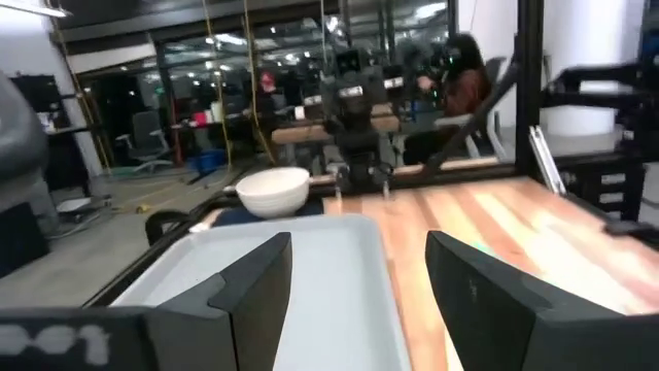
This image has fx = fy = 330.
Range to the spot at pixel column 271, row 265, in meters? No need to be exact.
Approximately 0.08m.

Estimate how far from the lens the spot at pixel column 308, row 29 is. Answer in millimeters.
Approximately 4130mm.

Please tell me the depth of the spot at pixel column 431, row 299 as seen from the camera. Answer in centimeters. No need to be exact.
Approximately 39cm.

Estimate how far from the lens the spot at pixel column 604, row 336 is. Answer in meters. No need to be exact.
Approximately 0.05m.

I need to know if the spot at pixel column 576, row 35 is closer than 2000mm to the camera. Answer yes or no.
No.

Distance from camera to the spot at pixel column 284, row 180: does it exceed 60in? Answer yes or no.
No.

